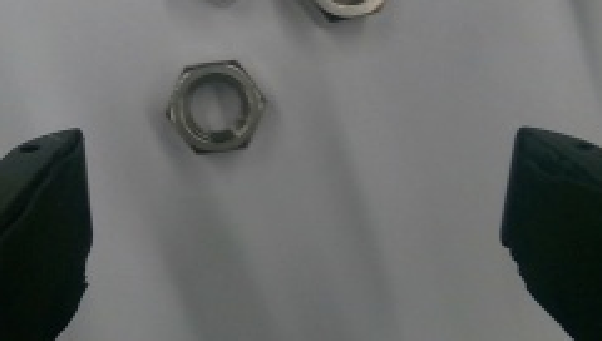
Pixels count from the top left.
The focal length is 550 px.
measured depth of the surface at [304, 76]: 0.135 m.
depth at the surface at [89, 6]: 0.124 m.
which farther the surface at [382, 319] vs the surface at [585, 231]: The surface at [382, 319].
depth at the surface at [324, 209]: 0.142 m.
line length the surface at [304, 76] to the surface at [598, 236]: 0.076 m.
